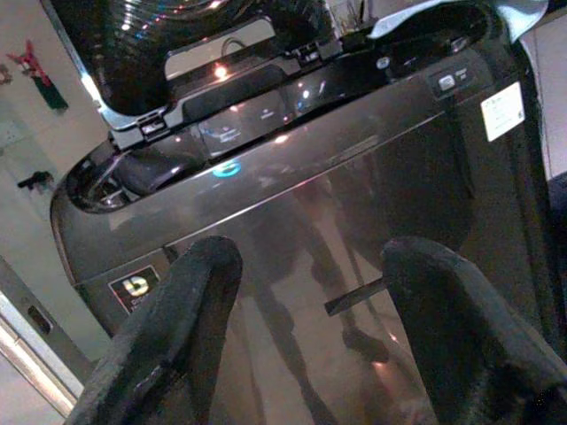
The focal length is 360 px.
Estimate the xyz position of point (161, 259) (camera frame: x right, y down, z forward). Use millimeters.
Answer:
(-109, 41, 316)

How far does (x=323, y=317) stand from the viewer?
362 mm

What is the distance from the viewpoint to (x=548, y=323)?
1.581 ft

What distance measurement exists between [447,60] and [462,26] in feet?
0.35

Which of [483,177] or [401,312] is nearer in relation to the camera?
[401,312]

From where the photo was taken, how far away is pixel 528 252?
43.4 cm

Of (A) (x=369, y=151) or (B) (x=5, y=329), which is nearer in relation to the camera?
(B) (x=5, y=329)

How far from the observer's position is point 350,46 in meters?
0.63

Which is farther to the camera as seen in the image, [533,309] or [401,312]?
[533,309]

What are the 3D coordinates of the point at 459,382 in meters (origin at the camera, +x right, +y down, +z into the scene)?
(0.033, 0.032, 0.068)

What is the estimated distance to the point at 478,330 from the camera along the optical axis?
0.06 meters

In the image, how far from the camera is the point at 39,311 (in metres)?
0.30

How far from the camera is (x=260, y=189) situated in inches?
12.57

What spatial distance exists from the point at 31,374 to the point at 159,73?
1.547ft

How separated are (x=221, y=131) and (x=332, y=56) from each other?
0.25m

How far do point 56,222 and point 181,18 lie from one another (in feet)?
1.29

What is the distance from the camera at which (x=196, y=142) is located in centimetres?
64.8

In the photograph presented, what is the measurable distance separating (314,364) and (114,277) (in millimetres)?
215

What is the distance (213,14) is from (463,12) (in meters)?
0.36

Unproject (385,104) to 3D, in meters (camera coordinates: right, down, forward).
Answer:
(0.093, -0.102, 0.334)

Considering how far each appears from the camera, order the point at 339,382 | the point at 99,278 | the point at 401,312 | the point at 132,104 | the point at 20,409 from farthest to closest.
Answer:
the point at 132,104 → the point at 339,382 → the point at 99,278 → the point at 20,409 → the point at 401,312

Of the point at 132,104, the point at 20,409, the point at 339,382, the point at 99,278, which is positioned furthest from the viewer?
the point at 132,104

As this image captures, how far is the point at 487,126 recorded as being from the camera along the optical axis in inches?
14.48
